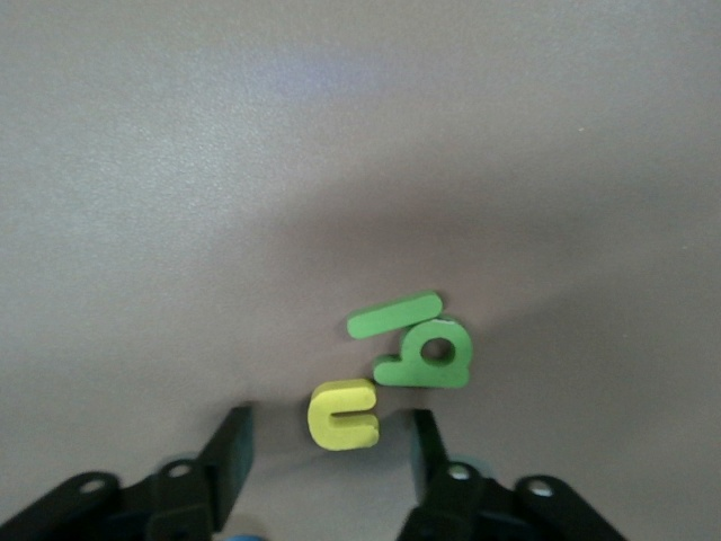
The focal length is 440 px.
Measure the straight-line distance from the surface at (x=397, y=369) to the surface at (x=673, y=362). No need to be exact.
4 inches

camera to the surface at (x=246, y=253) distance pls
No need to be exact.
6 inches

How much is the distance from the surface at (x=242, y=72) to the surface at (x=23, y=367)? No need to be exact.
5 inches

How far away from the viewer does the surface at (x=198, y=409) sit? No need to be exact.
6 inches

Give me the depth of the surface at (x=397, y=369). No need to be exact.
6 inches

